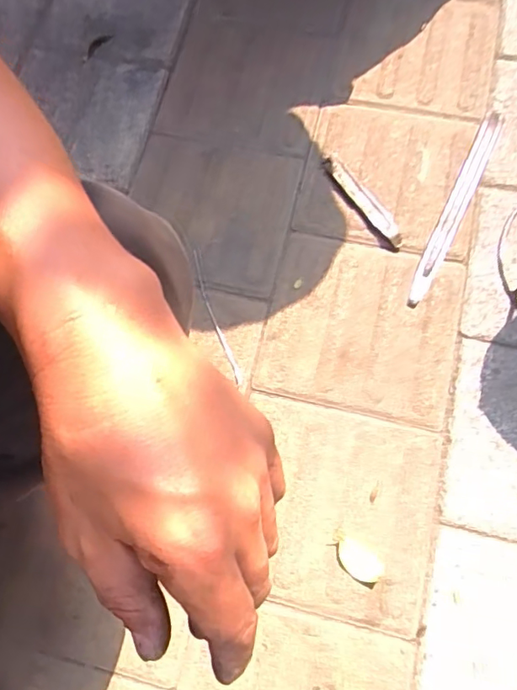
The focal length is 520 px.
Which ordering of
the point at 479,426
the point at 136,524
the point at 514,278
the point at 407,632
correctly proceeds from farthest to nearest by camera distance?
the point at 514,278 → the point at 479,426 → the point at 407,632 → the point at 136,524

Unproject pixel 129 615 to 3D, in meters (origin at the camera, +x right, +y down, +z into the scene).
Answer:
(-0.055, 0.117, 0.206)

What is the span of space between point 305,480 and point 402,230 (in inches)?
15.03

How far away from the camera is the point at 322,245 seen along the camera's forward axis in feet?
2.549

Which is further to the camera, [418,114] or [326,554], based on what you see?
[418,114]

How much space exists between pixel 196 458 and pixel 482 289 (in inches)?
25.65

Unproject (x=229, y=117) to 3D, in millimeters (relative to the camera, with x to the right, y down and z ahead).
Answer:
(-50, -340, 853)

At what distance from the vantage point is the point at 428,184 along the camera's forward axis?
813 mm

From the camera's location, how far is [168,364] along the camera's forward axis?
204mm

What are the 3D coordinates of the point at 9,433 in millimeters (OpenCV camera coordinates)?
(-145, 52, 285)

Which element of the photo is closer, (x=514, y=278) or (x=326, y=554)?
(x=326, y=554)

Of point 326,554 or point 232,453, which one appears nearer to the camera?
point 232,453

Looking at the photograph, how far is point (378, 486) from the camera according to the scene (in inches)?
24.67

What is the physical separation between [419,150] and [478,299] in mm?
256

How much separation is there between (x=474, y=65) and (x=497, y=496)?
0.670 metres

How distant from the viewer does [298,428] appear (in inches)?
26.14

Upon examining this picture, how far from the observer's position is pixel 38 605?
1.834ft

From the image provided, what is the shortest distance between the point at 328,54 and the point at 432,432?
65.0 cm

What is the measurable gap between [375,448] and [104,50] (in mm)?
769

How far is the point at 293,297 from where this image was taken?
742mm

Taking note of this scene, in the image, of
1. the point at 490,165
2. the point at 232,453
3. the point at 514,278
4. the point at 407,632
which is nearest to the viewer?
the point at 232,453

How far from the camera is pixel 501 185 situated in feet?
2.700

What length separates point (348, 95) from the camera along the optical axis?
2.976 ft
